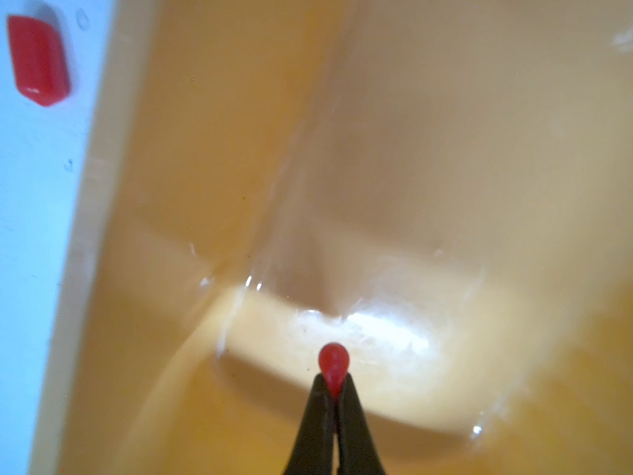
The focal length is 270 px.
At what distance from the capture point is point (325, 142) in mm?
96

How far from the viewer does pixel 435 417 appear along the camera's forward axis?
5.00 inches

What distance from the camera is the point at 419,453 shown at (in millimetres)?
134

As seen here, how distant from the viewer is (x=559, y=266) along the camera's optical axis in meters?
0.100

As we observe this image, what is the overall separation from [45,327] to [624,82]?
0.812 feet

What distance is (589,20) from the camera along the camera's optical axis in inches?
3.01

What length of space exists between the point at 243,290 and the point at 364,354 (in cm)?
6.0

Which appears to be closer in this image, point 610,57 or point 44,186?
point 610,57

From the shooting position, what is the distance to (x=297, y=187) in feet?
0.334

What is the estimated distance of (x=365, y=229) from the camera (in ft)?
0.342

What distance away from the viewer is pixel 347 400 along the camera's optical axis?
3.10 inches

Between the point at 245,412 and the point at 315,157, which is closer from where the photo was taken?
the point at 315,157

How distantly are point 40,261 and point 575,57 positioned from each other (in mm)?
215

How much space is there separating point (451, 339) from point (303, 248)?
7.5 centimetres

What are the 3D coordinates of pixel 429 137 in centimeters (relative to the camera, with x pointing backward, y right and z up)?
(-9.1, 4.0, 3.3)

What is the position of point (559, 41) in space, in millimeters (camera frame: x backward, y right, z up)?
(-79, 78, 59)

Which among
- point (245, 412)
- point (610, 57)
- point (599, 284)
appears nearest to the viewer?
point (610, 57)

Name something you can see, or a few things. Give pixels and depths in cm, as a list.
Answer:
- box floor (492, 164): 9.2 cm
